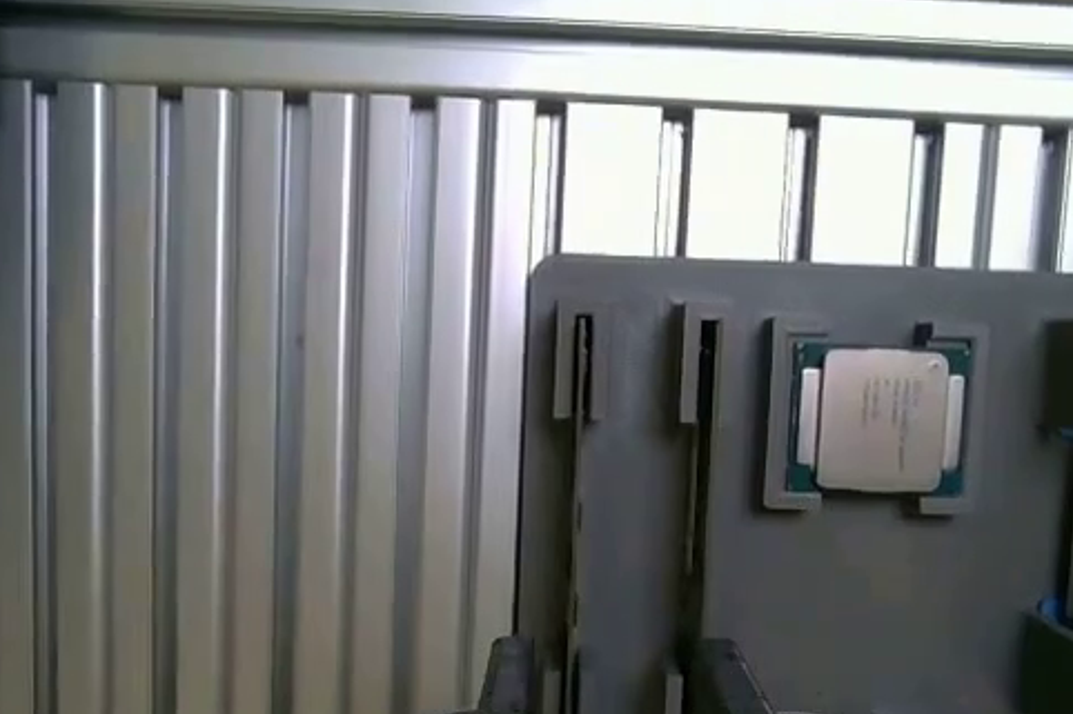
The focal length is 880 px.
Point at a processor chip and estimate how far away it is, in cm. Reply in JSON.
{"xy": [884, 412], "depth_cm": 26.0}
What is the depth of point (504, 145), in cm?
27.6
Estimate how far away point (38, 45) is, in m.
0.274
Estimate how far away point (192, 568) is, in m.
0.285
